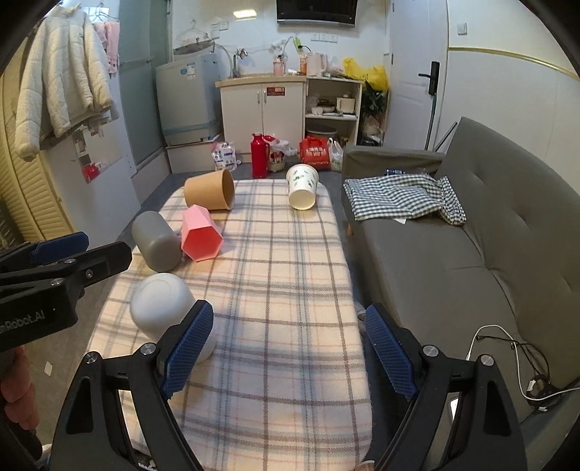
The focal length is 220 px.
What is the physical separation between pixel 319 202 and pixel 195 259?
281 mm

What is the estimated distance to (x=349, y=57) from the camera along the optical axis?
153.0cm

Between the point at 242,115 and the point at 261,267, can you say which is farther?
the point at 242,115

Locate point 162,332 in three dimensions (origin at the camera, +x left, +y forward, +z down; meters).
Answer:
(0.116, 0.167, 0.081)

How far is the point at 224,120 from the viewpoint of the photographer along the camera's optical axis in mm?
1667

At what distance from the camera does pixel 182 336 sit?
0.080m

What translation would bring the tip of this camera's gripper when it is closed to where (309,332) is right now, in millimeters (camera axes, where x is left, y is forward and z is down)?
(-22, 133, 75)

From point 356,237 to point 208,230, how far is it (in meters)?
0.629

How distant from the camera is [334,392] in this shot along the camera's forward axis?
204 millimetres

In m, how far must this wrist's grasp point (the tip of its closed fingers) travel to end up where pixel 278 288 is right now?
0.187

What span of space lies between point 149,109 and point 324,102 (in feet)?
5.155

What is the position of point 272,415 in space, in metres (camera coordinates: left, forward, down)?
(0.019, 0.184, 0.182)

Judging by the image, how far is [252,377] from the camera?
0.218m

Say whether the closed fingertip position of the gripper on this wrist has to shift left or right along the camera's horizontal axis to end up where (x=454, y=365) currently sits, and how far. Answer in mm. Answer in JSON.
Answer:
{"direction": "right", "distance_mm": 63}

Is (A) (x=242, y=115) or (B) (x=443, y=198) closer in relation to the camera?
(B) (x=443, y=198)

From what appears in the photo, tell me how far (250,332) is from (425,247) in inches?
26.11

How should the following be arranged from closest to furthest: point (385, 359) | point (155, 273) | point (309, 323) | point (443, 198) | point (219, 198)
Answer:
point (385, 359) < point (309, 323) < point (155, 273) < point (219, 198) < point (443, 198)

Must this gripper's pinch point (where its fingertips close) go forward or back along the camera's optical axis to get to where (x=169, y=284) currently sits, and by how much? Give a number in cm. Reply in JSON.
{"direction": "forward", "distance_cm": 6.0}

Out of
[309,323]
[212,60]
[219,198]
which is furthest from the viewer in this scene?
[212,60]

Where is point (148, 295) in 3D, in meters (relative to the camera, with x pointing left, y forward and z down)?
(0.135, 0.179, 0.050)

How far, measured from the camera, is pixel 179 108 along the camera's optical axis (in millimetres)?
1470

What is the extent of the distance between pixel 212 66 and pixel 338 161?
1.422 meters

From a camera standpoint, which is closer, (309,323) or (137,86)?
(309,323)

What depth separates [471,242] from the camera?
0.684 meters

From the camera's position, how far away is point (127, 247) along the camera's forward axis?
115mm

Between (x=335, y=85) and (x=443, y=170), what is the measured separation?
1353mm

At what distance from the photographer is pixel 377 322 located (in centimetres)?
9.7
